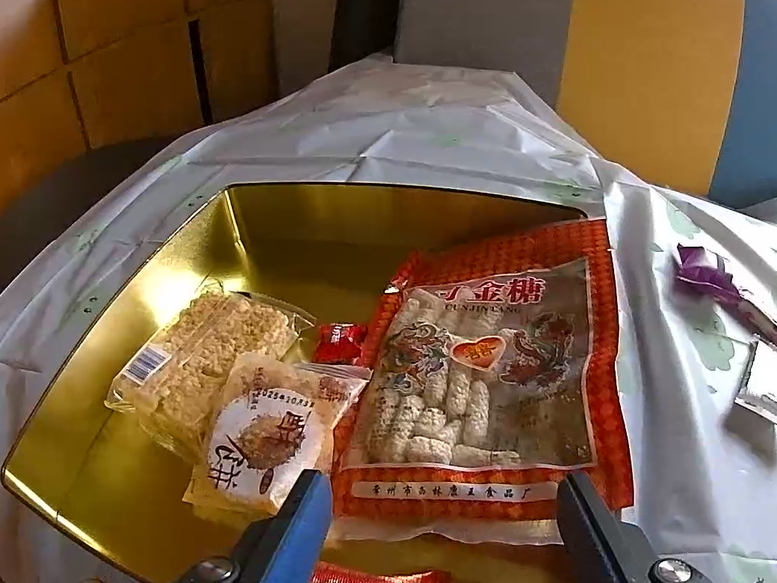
is the large red-orange snack bag at [489, 345] too wide for a gripper opening of 270 mm? Answer yes or no.
no
Using the cracker packet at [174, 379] as the anchor, say whether the gold tray at [323, 247] is right or left of it in the image.
right
Compared with the cracker packet, is the large red-orange snack bag at [489, 345] on the right or the left in the picture?
right
When the cracker packet is moved over to the gold tray at [323, 247], does it end up farther from the camera or closer to it?
farther
From where the camera sits, is the large red-orange snack bag at [489, 345] farther or closer than the gold tray at [323, 247]?
closer
Looking at the frame, which way is the cracker packet from the gold tray at [323, 247], up or down?
down
